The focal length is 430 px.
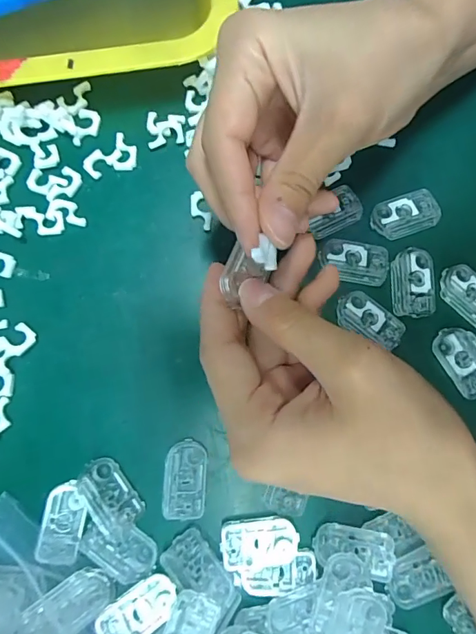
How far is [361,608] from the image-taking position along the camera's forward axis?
0.189m

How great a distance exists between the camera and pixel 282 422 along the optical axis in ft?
0.454

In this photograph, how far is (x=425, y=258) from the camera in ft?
0.763

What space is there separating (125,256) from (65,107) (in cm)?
9.6

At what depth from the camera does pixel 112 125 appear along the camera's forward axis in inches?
9.79

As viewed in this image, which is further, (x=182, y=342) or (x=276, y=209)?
(x=182, y=342)

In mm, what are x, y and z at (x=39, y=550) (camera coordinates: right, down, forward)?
(-95, 112, 211)

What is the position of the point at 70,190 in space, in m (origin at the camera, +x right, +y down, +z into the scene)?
(-0.094, -0.072, 0.243)

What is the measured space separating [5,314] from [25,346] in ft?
0.071

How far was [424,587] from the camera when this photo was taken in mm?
211

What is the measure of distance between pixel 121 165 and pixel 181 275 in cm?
7.3

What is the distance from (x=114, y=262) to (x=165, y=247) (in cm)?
2.9

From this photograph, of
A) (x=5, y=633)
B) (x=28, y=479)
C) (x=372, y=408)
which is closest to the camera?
(x=372, y=408)

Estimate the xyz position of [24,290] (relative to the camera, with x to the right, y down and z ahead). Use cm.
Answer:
(-11.6, -1.5, 23.5)

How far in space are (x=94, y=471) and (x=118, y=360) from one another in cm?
5.7

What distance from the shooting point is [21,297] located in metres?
0.234

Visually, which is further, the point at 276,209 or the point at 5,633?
the point at 5,633

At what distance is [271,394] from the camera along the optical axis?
14.8 cm

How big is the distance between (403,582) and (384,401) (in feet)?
0.425

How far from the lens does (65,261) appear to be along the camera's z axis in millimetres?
239

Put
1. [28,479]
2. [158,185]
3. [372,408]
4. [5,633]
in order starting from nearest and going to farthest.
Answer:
[372,408]
[5,633]
[28,479]
[158,185]

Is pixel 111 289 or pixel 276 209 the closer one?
pixel 276 209

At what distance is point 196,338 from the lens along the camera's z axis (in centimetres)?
23.8
